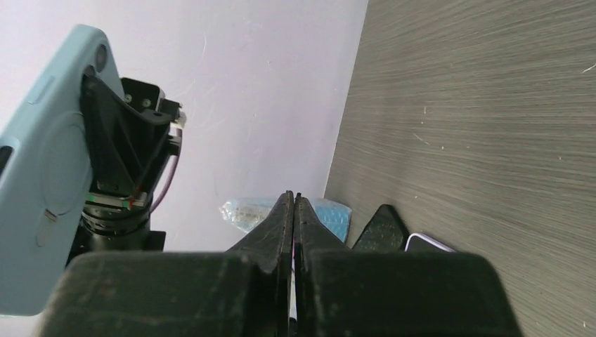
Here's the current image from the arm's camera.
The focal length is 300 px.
- Depth estimate for the pale blue phone case at 42,175, please. In millimetres, please. Just the number.
= 140
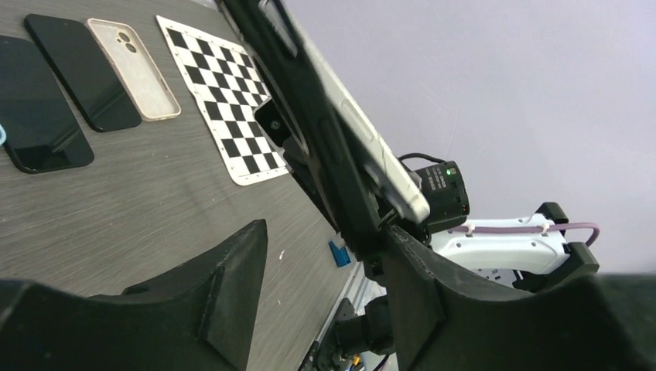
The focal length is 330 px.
- Depth estimate for the phone case at 310,117, please. In millimetres, please. Just the number.
= 118
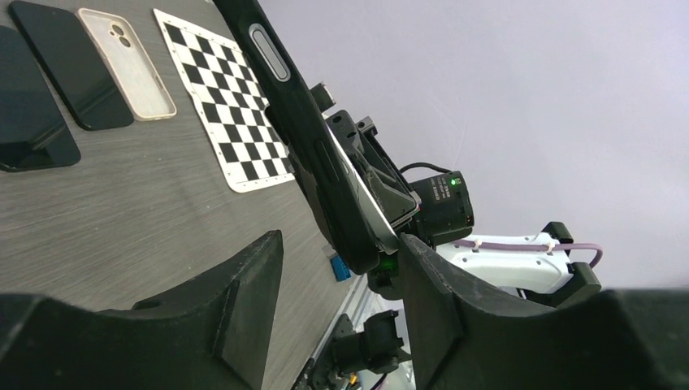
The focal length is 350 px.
- Depth estimate for pixel 171,18, please. In millimetres, please. Just the number.
= 606
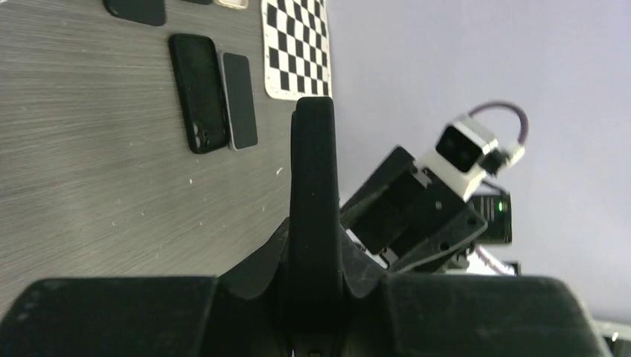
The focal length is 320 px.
- Depth estimate for pixel 254,92, please. In millimetres, please. Just the number.
= 552
